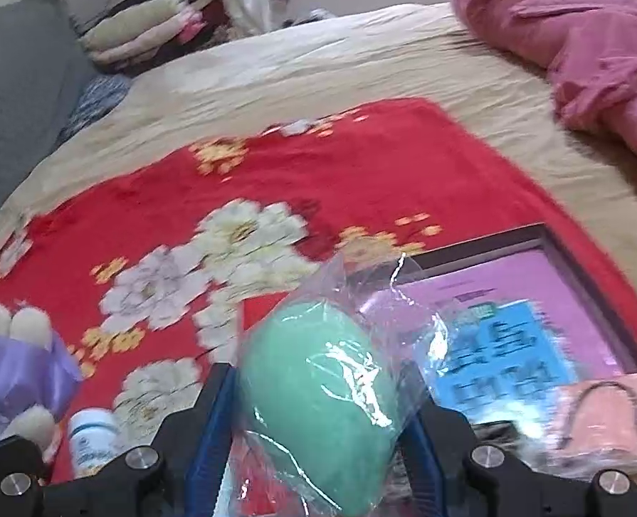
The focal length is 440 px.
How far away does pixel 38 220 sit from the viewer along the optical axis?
2.352 ft

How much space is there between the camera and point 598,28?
1.805 ft

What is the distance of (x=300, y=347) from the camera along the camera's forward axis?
4.08 inches

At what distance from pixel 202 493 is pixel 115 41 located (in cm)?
209.5

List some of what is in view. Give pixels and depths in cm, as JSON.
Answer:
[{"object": "bagged green sponge", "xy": [321, 426], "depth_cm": 9.1}]

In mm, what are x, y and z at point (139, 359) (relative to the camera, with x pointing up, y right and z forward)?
(-107, -189, 426)

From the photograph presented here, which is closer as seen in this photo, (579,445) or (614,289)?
(579,445)

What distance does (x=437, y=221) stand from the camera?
19.45 inches

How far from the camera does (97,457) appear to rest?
0.993 ft

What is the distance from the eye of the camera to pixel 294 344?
0.105 meters

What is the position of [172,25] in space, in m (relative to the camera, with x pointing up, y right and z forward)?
(1.041, -0.649, 1.672)

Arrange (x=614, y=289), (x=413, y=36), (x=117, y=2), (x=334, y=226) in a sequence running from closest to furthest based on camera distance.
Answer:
(x=614, y=289) → (x=334, y=226) → (x=413, y=36) → (x=117, y=2)

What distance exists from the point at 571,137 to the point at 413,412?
0.664 meters

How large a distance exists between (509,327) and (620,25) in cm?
58.9

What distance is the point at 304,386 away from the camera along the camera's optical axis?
9.6 cm

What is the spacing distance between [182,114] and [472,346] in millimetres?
966

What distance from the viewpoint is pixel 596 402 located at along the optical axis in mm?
247

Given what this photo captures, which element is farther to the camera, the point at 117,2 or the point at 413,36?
the point at 117,2
